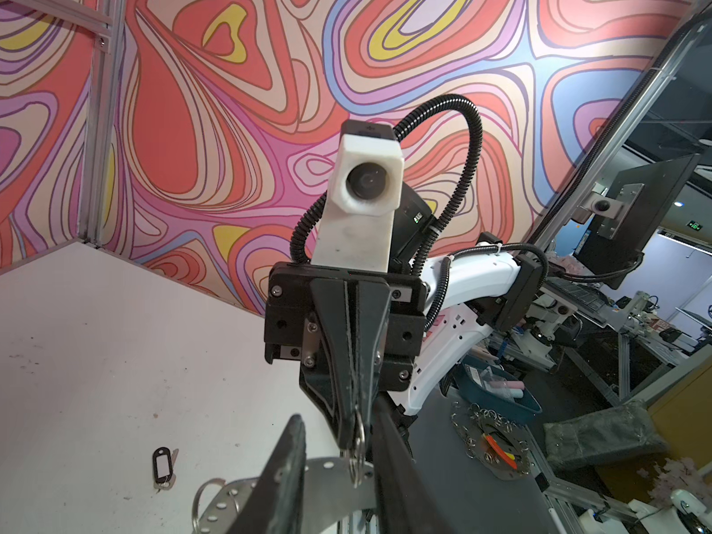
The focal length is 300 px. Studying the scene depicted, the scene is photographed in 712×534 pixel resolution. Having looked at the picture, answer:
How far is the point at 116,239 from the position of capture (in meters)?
0.756

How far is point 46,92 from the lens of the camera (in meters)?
0.514

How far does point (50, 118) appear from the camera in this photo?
21.19 inches

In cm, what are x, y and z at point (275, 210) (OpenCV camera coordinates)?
(-19.8, -12.9, 71.9)

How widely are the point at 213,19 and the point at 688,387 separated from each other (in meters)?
2.909

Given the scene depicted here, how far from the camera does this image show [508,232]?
0.750 metres

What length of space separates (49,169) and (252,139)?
0.415 m

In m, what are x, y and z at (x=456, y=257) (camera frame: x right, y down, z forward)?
(0.136, -0.012, 0.418)

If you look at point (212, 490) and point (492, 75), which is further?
point (492, 75)

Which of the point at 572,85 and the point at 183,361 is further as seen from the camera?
the point at 572,85

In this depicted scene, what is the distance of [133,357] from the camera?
52.2 cm

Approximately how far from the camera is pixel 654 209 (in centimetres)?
56.4

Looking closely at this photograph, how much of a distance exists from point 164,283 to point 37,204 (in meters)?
0.279

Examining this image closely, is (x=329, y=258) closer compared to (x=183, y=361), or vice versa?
(x=329, y=258)

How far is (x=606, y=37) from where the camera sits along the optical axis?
593mm

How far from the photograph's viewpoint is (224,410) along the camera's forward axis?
52.3 cm

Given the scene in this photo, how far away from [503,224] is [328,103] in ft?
1.589

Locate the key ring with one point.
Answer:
(358,458)
